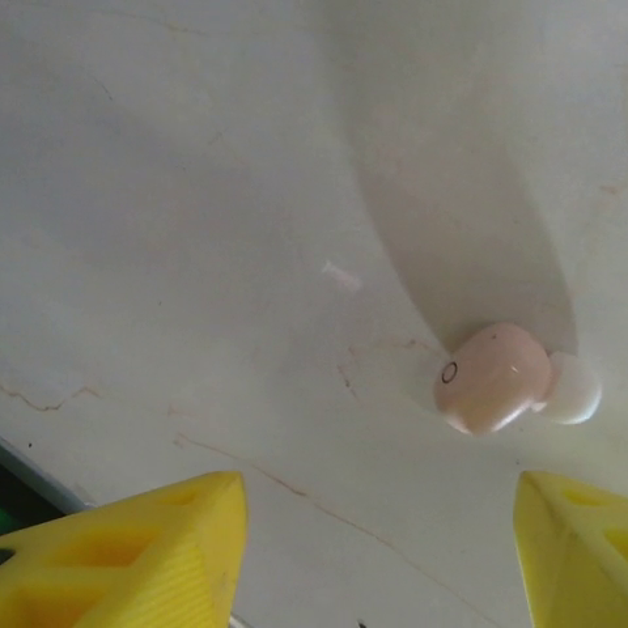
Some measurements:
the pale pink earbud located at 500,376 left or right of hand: right
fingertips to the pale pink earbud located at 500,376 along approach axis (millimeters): 9
